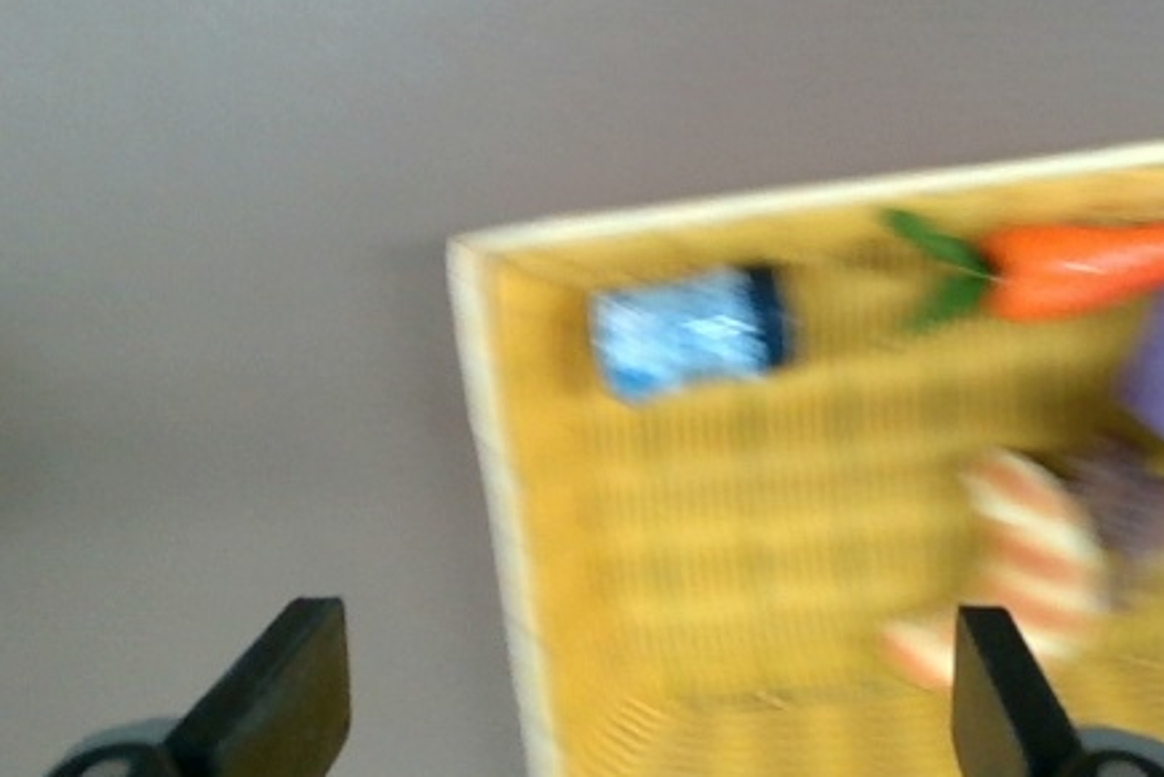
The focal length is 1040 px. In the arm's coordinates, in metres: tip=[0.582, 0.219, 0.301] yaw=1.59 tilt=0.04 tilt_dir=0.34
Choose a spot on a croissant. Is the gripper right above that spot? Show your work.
Croissant: pixel (1031, 543)
Where the gripper would land: (689, 302)
Offset right in the image ~ 0.149 m
Offset up in the image ~ -0.114 m
Image right, in the arm's axes = (cos(yaw), sin(yaw)) = (cos(1.59), sin(1.59)) = (-0.019, 1.000)
Image up, in the arm's axes = (-sin(yaw), cos(yaw)) = (-1.000, -0.019)
Move = offset right * image right + offset up * image up = 0.149 * (-0.019, 1.000) + (-0.114) * (-1.000, -0.019) = (0.111, 0.151) m
New position = tip + move = (0.582, 0.219) + (0.111, 0.151) = (0.693, 0.370) m
Distance to move = sqrt(0.111**2 + 0.151**2) = 0.187 m
Lined up (within 0.02 m)? 0.187 >= 0.02, so no
